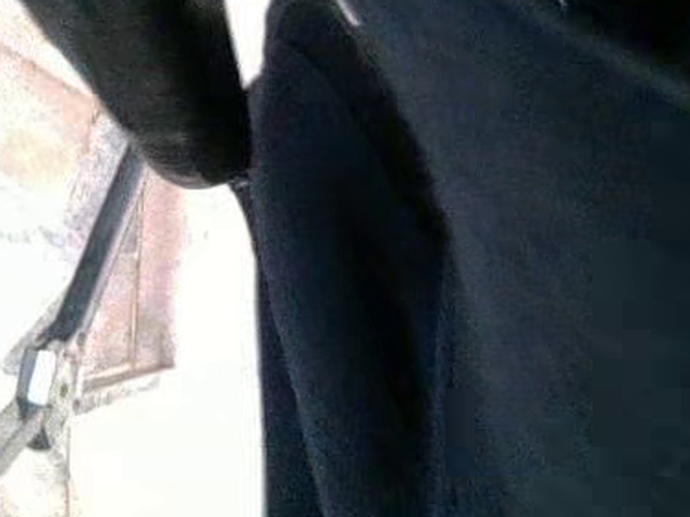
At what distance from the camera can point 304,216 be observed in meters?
0.093

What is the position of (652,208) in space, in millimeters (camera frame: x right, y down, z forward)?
(23, -4, 56)

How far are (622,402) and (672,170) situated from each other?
1.8 cm

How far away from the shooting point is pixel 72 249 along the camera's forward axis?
823 mm

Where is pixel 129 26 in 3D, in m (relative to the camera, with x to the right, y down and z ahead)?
(-0.019, -0.020, 0.064)

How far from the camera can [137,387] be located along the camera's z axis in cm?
88.7

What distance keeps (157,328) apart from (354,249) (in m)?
0.797

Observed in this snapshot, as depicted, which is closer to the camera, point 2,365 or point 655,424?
point 655,424

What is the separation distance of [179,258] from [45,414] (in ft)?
1.131

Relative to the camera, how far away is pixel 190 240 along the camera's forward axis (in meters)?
0.801

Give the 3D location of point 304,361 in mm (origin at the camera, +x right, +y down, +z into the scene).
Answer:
(-5, 12, 89)

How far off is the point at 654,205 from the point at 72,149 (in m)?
0.790

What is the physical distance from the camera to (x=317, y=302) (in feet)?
0.295

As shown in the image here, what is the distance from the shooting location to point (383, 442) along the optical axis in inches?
3.23

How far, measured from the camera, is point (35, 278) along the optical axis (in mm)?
846

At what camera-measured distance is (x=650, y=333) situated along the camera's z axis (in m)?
0.055

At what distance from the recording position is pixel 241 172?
102 millimetres

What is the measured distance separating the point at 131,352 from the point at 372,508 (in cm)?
82.9

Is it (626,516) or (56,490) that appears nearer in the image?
(626,516)

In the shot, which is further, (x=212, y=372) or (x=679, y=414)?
(x=212, y=372)

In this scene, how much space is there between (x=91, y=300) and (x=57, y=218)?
325mm
